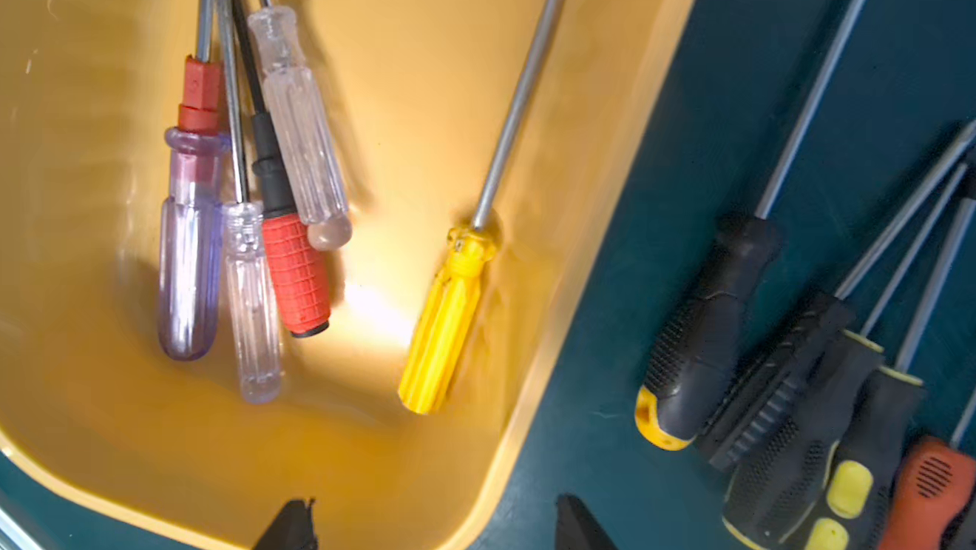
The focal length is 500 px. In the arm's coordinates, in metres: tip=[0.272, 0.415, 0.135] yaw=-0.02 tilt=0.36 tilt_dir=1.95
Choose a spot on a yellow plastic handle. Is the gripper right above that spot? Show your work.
Yellow plastic handle: pixel (447, 328)
Where the gripper would land: (458, 375)
Offset right in the picture ≈ -0.004 m
Offset up in the picture ≈ 0.017 m
Picture right, in the arm's axes = (cos(yaw), sin(yaw)) = (cos(-0.02), sin(-0.02)) = (1.000, -0.020)
Picture up, in the arm's axes = (-sin(yaw), cos(yaw)) = (0.020, 1.000)
Move = offset right × picture right + offset up × picture up = -0.004 × (1.000, -0.020) + 0.017 × (0.020, 1.000) = (-0.004, 0.017) m
Goal = tip + move = (0.272, 0.415) + (-0.004, 0.017) = (0.268, 0.432) m
Distance to move = √((-0.004)² + 0.017²) = 0.017 m
Lined up (within 0.02 m)? 0.017 < 0.02, so yes
